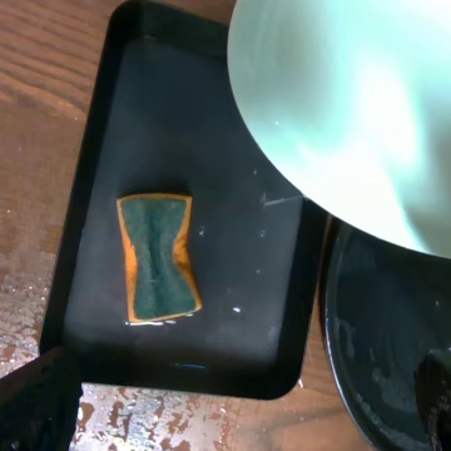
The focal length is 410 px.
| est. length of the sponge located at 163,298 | 9.2 cm |
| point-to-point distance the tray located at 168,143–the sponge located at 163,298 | 12.3 cm |
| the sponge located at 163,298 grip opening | 4.6 cm |
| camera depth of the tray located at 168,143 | 32.7 cm |
